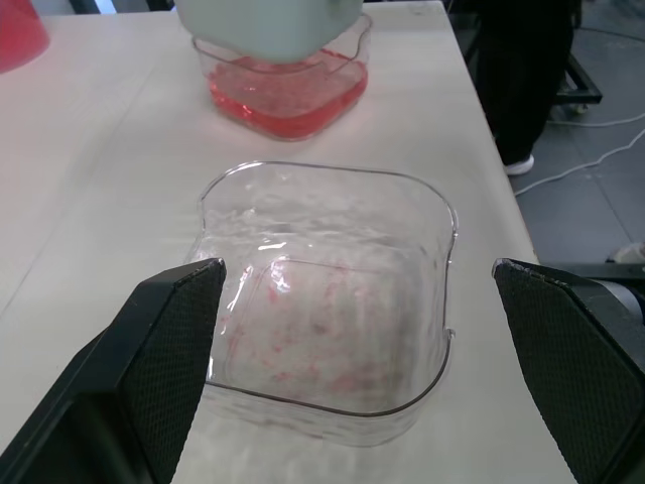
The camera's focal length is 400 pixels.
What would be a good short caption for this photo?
Gripper over a clear container

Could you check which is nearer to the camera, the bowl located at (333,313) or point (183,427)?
point (183,427)

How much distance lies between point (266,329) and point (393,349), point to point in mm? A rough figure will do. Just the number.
83

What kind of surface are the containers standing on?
They are standing on a white tabletop.

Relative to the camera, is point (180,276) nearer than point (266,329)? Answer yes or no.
yes

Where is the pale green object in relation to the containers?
It is above the farther clear container, the one with red contents.

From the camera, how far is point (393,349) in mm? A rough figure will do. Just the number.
251

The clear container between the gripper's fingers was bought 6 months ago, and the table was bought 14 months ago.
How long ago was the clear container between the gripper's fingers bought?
It was bought 6 months ago.

